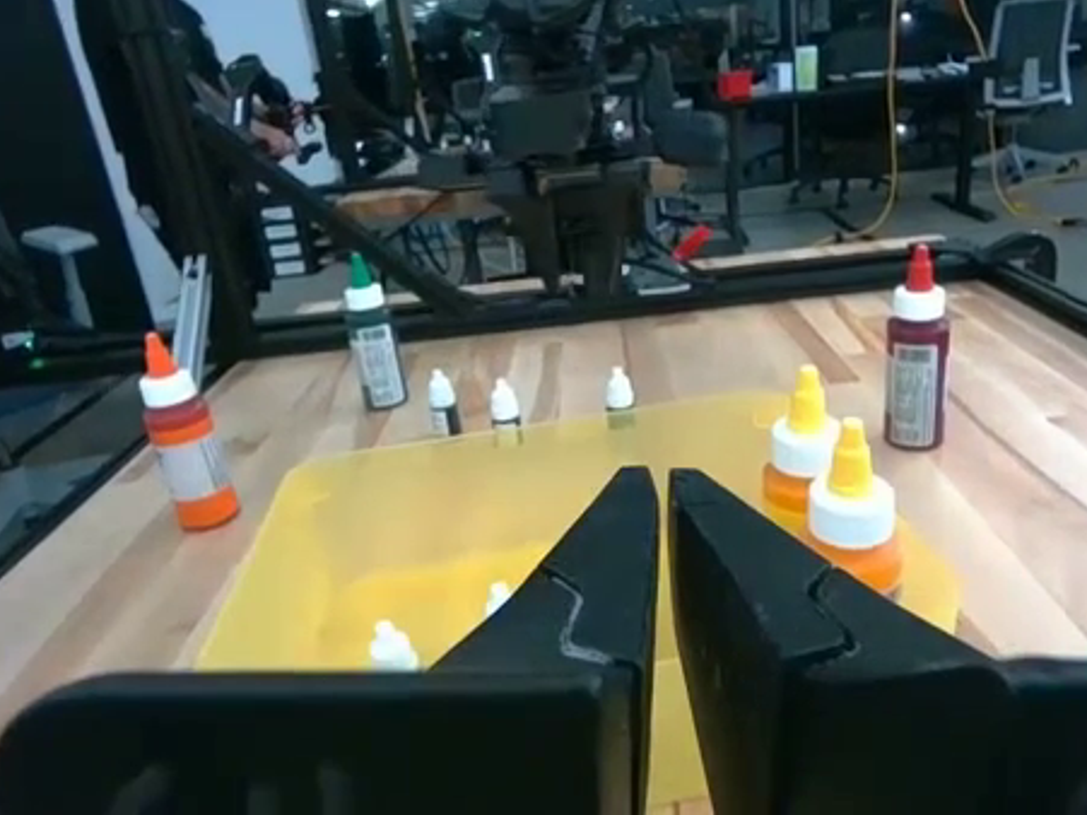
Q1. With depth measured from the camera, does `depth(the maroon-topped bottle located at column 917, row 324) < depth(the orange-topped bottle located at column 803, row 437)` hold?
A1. no

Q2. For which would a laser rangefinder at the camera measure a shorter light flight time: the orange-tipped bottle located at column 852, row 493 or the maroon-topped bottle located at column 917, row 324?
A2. the orange-tipped bottle

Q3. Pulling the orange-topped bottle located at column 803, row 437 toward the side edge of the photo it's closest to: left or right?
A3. right

